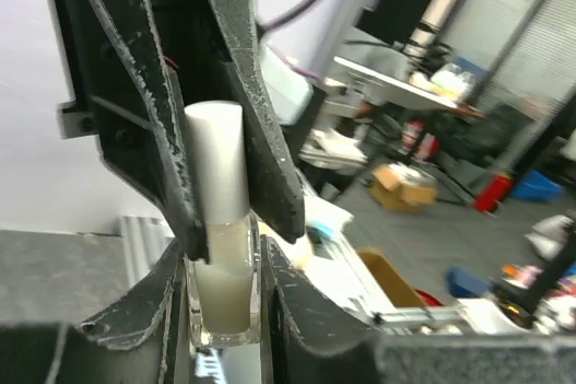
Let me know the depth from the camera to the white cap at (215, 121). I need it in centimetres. 10.5 cm
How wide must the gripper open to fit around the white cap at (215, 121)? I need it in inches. 0.5 in
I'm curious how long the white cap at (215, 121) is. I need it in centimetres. 3.2 cm
